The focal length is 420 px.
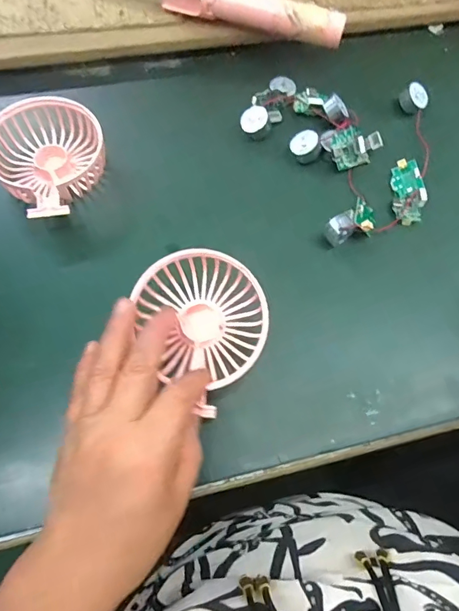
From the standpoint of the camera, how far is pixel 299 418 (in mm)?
291

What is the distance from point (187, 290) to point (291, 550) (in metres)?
0.22

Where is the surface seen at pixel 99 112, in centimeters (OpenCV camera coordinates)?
(-11.7, -17.4, 38.3)

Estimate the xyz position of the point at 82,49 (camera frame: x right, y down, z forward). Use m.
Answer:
(-0.136, -0.237, 0.392)

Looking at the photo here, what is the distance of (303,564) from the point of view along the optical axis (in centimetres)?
32.3

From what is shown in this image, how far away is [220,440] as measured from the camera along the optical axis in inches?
11.07

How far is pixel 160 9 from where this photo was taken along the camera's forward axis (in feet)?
1.32

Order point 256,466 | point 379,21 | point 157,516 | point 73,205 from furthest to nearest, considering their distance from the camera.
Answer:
1. point 379,21
2. point 73,205
3. point 256,466
4. point 157,516

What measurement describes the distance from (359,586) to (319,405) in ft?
0.38

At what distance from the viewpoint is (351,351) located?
31.0 cm

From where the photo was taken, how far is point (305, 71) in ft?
1.33

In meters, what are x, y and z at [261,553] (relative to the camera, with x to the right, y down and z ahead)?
(0.026, 0.199, 0.340)

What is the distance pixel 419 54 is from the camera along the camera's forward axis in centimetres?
43.2

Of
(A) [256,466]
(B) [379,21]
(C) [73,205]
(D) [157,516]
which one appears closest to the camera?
(D) [157,516]

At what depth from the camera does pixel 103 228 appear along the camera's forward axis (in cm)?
35.4

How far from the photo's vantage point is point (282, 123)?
0.39m

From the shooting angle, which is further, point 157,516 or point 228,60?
point 228,60

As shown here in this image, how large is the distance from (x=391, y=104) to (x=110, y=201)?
0.905ft

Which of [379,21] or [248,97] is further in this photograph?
[379,21]

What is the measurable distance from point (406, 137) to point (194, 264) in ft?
0.78

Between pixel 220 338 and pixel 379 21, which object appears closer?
pixel 220 338

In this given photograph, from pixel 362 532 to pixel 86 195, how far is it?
1.154 ft

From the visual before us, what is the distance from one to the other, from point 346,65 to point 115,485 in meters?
0.42
